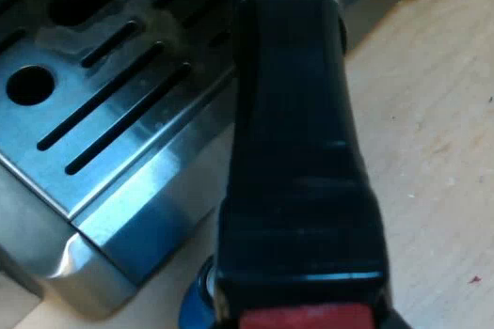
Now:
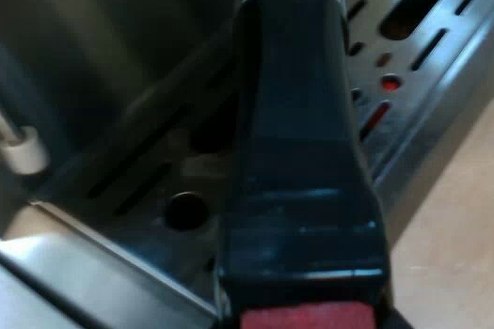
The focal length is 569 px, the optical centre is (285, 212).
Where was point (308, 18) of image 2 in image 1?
moved
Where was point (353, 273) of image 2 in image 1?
moved
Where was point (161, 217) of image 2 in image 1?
[4, 89]
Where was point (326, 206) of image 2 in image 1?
moved
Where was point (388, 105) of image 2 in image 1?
hidden
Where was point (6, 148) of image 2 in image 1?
out of view
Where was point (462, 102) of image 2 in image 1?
[349, 7]
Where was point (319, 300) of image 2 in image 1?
moved
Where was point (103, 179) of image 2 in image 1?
out of view
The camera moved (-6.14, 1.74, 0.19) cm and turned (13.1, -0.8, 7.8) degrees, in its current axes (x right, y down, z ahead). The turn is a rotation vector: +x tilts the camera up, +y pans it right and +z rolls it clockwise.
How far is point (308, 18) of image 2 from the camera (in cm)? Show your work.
Match in image 1: it moved, so can't triangulate
Depth by eye ≈ 11.5 cm
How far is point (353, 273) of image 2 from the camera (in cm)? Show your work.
Match in image 1: it moved, so can't triangulate
Depth by eye ≈ 8.2 cm
